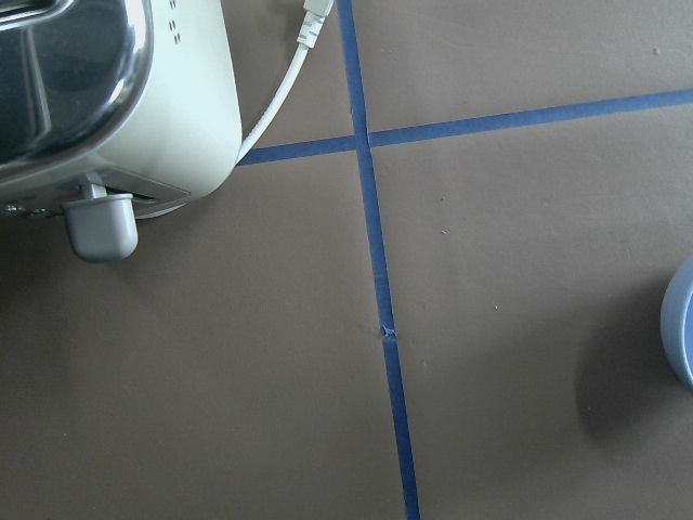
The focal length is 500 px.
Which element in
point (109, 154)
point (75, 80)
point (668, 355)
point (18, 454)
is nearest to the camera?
point (75, 80)

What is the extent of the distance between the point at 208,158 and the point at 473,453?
0.269 m

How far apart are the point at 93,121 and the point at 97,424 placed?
0.271m

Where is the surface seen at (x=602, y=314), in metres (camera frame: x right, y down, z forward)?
(0.180, 0.037, 0.355)

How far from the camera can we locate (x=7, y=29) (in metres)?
0.157

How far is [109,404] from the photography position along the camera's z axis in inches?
14.14

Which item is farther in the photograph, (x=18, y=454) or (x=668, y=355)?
(x=18, y=454)

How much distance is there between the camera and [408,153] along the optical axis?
0.348 m

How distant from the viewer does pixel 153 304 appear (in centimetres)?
35.5

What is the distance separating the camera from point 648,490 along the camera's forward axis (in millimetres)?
363

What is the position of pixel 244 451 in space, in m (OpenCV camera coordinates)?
(-0.074, 0.135, 0.361)

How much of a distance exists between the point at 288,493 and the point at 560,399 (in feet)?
0.676

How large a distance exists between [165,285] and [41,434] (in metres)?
0.142

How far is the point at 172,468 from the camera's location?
1.188 feet

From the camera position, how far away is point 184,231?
35.2cm

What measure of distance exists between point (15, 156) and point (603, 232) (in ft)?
1.126

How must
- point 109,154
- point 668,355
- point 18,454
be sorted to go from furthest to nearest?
point 18,454
point 668,355
point 109,154

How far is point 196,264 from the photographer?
1.158ft

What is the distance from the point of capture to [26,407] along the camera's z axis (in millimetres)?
359

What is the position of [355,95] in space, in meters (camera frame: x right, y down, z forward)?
(0.006, -0.114, 0.345)

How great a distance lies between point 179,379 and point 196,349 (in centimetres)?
2.5

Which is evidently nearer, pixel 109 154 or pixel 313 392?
pixel 109 154
